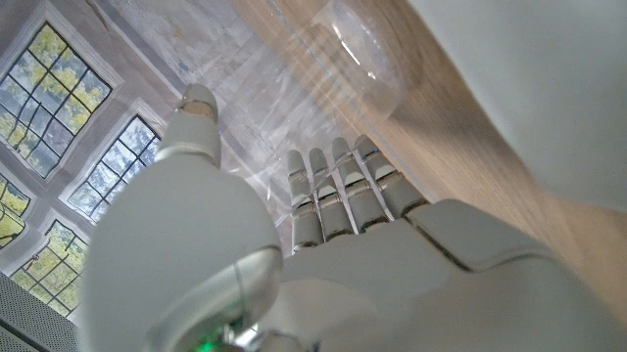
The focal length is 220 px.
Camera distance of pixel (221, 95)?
About 0.482 meters
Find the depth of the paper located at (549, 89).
About 0.053 meters
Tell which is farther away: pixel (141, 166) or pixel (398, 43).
Pixel (141, 166)
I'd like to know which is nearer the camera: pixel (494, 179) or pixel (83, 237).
Pixel (494, 179)
